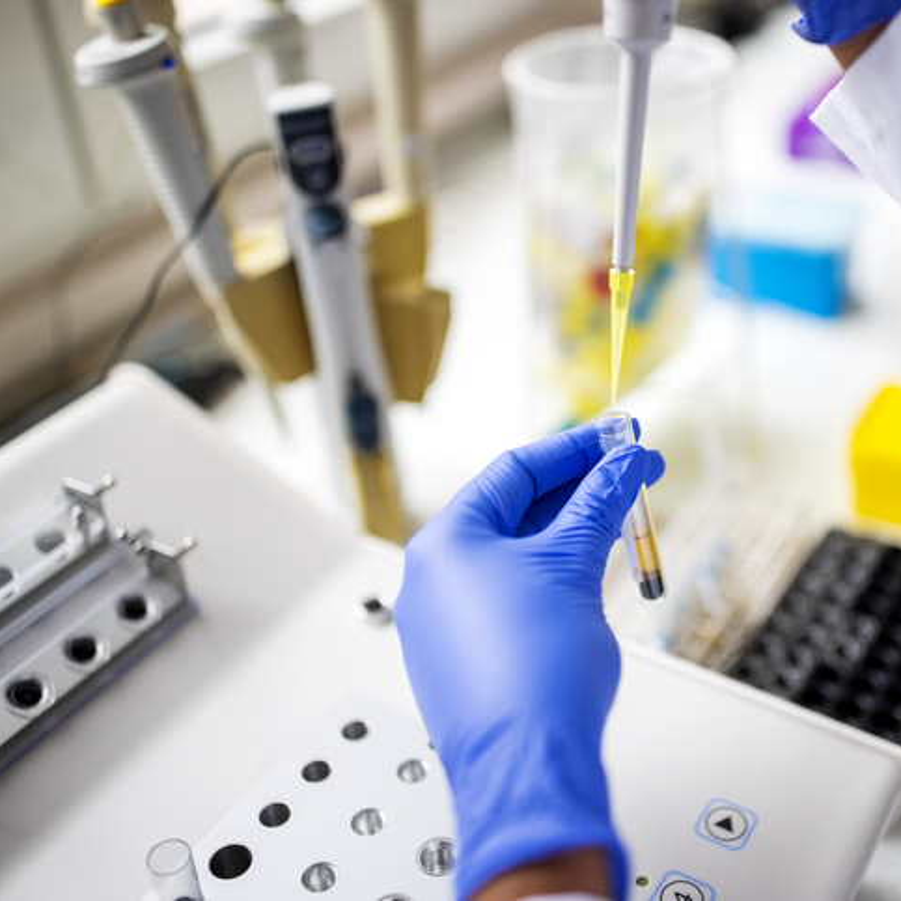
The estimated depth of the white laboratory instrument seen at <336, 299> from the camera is 750 mm.
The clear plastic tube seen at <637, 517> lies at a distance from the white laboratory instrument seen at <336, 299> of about 208 mm.
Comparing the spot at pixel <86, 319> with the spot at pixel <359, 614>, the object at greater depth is the spot at pixel <86, 319>.
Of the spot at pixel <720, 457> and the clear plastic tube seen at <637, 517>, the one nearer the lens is the clear plastic tube seen at <637, 517>.
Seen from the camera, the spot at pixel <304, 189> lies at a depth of 722 mm.
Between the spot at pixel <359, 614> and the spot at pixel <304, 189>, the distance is 196 mm.
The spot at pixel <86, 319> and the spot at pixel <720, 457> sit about 394 mm from each other.
